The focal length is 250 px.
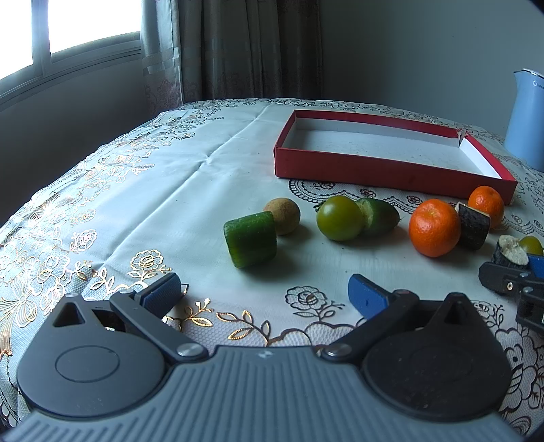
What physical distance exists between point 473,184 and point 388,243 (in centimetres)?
14.9

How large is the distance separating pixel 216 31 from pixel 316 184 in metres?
0.700

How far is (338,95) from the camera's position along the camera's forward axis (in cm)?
121.4

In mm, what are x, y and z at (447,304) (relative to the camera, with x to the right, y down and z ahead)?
(67, 33, 72)

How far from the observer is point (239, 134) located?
1.298ft

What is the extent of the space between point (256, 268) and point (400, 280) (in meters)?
0.101

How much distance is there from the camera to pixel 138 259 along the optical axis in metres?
0.178

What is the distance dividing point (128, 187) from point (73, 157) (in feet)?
2.040

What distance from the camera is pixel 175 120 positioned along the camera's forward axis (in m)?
0.523

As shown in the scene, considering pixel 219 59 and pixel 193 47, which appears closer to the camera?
pixel 193 47

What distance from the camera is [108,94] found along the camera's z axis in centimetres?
66.1

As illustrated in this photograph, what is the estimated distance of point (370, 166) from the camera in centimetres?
23.5

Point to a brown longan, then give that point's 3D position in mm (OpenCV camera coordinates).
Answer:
(282, 216), at (13, 0, 188)

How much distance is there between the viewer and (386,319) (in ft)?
0.235

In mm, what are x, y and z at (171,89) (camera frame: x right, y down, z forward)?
(-301, -406, 699)

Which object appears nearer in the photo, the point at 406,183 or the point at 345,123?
the point at 406,183

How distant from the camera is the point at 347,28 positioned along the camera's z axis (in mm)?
970

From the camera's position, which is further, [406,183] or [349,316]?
[406,183]

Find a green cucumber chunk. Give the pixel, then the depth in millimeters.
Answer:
(251, 238), 160 millimeters

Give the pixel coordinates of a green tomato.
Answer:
(339, 218)
